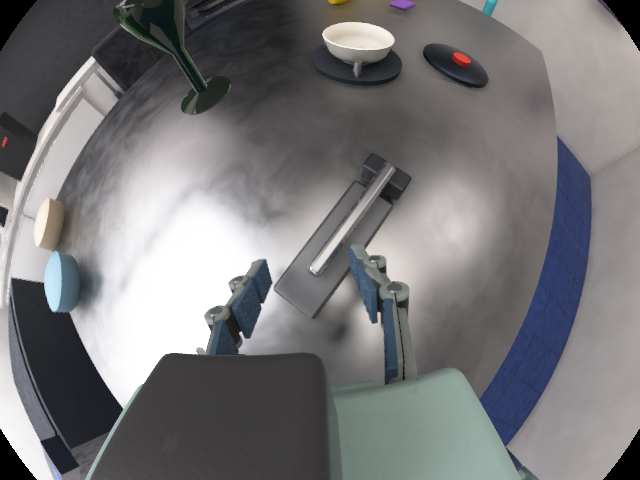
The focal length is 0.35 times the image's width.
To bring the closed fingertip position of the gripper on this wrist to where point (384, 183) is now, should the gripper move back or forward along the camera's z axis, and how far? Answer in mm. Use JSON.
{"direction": "forward", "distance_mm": 28}

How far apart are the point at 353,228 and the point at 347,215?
0.01 metres

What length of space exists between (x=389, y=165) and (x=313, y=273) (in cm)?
12.4

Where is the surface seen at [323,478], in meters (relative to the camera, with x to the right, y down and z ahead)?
(0.000, 0.023, 0.013)

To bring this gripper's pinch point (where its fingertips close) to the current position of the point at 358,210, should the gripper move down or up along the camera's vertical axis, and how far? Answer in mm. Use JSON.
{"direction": "up", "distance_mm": 53}

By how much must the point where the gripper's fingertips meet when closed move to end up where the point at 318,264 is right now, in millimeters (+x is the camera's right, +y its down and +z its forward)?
(8, -7, 14)

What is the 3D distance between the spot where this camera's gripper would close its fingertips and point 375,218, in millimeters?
91

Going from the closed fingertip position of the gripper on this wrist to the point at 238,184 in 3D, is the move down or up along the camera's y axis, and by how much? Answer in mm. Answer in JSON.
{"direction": "up", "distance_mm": 92}

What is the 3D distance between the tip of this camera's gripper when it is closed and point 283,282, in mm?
46

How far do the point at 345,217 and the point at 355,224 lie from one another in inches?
0.42

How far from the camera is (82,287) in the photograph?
0.768ft

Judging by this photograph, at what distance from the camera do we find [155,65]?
357 millimetres

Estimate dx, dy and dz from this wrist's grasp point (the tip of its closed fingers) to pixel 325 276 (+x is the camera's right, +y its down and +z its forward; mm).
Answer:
(14, 6, 35)

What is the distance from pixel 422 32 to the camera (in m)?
0.31

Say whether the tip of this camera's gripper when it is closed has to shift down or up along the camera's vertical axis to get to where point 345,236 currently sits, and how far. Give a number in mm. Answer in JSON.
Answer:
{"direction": "up", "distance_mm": 30}

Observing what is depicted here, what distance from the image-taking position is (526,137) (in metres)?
0.24

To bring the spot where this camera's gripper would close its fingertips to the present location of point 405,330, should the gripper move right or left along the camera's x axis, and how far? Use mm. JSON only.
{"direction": "right", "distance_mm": 47}

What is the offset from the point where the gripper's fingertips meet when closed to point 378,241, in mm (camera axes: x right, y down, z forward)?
(68, -26, 50)

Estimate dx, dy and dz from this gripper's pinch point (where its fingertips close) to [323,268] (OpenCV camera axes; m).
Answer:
(0.012, -0.004, 0.015)

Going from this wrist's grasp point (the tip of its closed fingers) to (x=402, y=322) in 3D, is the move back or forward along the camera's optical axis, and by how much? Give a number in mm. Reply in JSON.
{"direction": "back", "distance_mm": 77}
